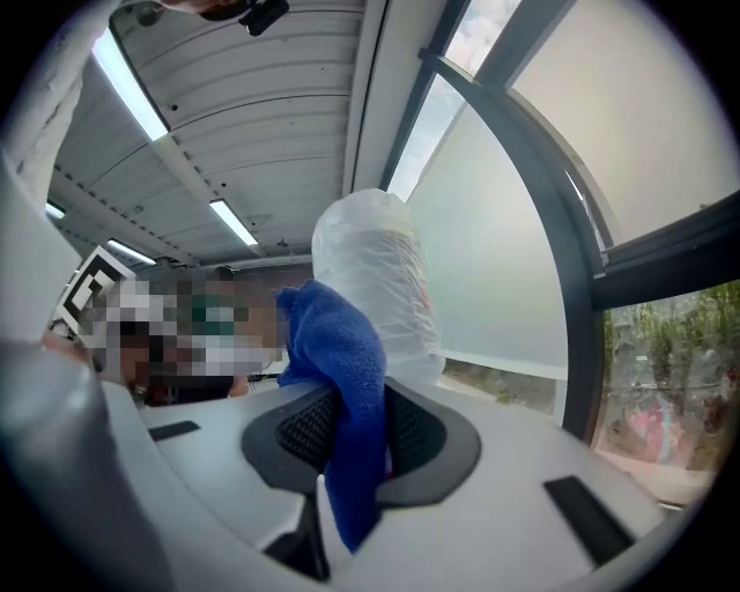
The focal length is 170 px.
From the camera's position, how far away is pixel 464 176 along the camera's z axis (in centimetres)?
71.6

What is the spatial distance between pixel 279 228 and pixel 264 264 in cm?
106.3

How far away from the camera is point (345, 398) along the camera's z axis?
0.086 m

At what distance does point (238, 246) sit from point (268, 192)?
1878mm

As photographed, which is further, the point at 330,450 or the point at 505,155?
the point at 505,155

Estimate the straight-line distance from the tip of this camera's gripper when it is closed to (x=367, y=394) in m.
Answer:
0.022

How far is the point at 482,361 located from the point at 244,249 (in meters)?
4.436

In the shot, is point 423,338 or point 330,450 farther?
point 423,338

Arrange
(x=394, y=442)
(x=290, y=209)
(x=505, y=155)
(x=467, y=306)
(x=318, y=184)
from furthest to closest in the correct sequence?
(x=290, y=209)
(x=318, y=184)
(x=467, y=306)
(x=505, y=155)
(x=394, y=442)

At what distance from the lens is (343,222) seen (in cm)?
31.4

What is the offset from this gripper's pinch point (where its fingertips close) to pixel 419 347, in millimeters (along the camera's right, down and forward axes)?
(87, 33, 163)

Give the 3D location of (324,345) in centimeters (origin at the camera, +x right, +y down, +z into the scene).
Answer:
(-2.5, 2.9, 9.5)

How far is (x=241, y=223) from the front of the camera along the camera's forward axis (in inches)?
81.14

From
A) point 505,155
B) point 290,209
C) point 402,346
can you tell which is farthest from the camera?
point 290,209

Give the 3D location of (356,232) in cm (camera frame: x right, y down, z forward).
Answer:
(-2.3, -10.8, 30.0)

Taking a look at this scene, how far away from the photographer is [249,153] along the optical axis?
136.0 centimetres

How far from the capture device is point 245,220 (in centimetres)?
248.6

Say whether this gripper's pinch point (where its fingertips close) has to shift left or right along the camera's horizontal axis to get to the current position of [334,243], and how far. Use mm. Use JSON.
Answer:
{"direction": "left", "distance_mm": 57}

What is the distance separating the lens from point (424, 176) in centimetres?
106.9

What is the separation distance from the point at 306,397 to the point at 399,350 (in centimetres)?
20.8

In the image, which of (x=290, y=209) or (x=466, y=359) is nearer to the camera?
(x=466, y=359)

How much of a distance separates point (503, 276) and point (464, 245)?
11.41 inches

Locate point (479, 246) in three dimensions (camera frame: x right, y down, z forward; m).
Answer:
(0.518, -0.222, 0.733)

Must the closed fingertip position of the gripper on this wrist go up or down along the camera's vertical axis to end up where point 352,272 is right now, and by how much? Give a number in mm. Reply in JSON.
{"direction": "up", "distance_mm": 89}

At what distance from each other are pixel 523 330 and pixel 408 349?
0.601 m

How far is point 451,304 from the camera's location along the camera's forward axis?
1016mm

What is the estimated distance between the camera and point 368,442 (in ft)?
0.262
